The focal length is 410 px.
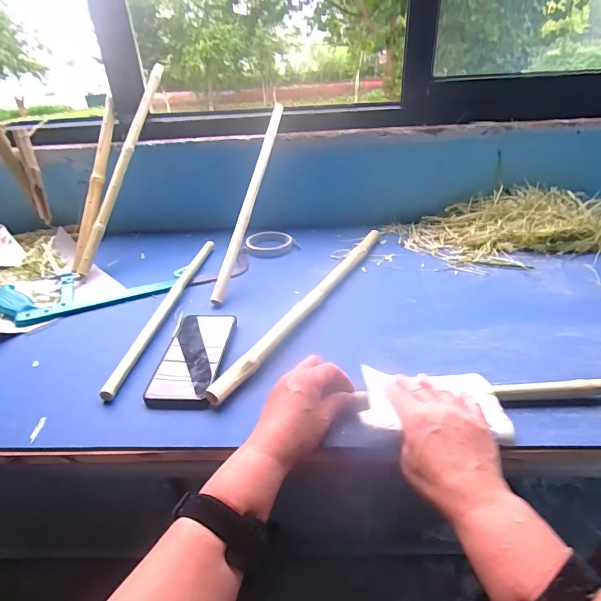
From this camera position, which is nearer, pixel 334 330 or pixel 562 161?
pixel 334 330

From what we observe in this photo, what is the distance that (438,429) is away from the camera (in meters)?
0.350

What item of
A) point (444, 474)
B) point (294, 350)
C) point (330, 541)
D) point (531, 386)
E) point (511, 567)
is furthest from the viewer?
point (330, 541)

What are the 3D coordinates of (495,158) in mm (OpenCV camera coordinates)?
(396, -288, 826)

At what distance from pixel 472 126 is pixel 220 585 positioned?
850mm

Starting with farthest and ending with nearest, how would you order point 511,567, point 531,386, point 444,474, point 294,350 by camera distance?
1. point 294,350
2. point 531,386
3. point 444,474
4. point 511,567

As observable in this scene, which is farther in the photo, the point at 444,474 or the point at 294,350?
the point at 294,350

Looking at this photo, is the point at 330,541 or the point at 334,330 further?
the point at 330,541

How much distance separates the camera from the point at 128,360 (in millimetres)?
516

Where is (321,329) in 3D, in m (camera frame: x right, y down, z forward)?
(0.028, 0.039, 0.550)

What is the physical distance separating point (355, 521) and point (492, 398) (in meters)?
0.885

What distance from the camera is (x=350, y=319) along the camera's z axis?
57.3cm

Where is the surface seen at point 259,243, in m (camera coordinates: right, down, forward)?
(-0.083, -0.115, 0.815)

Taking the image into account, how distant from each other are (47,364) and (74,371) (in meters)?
0.045

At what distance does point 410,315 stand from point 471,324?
84 millimetres

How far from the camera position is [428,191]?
0.856 m

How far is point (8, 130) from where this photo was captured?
832 millimetres

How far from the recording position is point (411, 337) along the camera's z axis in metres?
0.548

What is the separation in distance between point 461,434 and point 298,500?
3.225 ft

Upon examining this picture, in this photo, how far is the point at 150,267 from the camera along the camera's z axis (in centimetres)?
79.0

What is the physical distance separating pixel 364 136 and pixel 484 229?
0.299 metres

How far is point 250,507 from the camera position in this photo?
0.325 meters

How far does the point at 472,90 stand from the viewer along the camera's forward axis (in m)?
0.831
